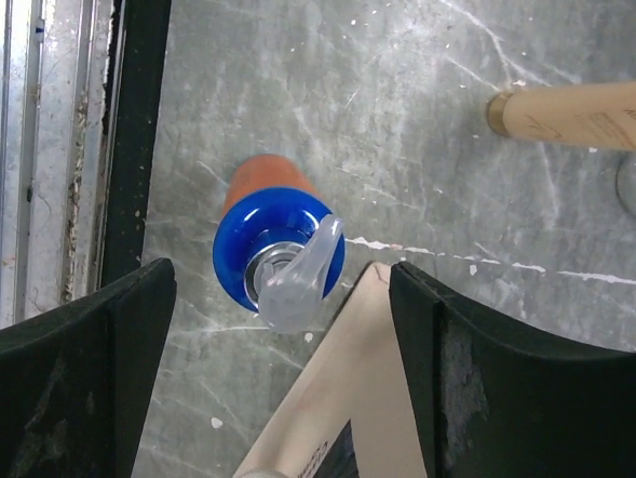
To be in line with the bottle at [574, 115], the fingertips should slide 15.0 cm to the right.
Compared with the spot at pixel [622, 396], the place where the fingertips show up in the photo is higher.
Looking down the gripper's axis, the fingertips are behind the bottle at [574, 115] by 10.2 cm.
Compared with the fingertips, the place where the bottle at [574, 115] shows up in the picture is higher.
